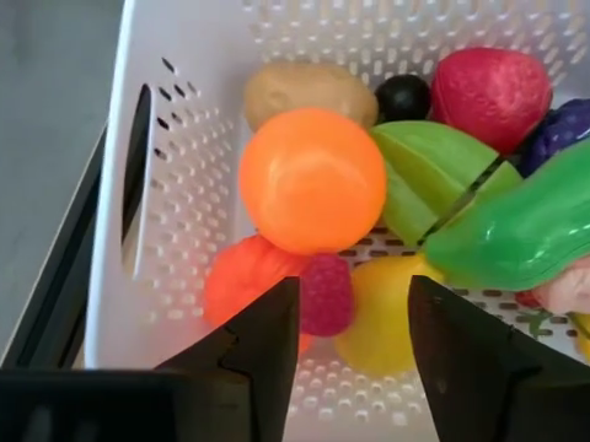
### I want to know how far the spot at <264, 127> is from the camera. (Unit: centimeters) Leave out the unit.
12.9

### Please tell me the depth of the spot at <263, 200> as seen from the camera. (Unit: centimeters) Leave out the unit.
12.4

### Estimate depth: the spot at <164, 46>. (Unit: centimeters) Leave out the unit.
13.6

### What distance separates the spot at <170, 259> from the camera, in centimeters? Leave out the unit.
13.8

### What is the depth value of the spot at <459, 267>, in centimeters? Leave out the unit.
11.8

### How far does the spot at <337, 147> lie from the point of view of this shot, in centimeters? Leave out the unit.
12.3

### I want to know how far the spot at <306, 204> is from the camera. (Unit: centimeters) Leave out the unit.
12.4

